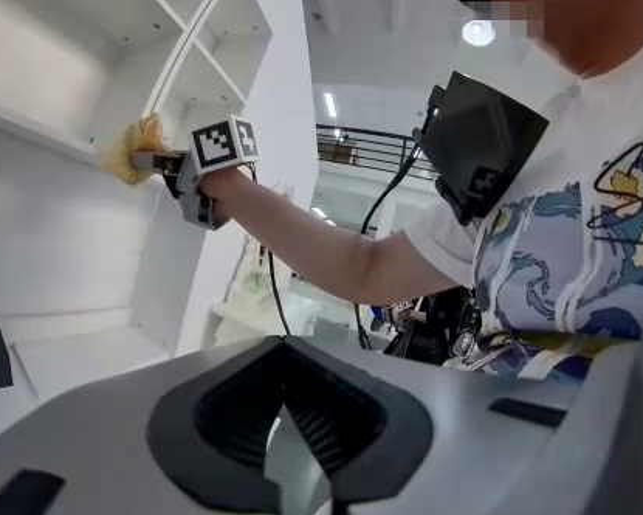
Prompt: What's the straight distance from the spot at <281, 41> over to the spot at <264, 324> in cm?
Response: Roughly 161.9 cm in a straight line.

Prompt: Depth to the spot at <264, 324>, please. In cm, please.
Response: The spot at <264, 324> sits about 119.2 cm away.

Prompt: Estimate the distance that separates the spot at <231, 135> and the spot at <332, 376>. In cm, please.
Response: About 28.6 cm.

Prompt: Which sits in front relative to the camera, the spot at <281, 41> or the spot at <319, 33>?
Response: Closer: the spot at <281, 41>

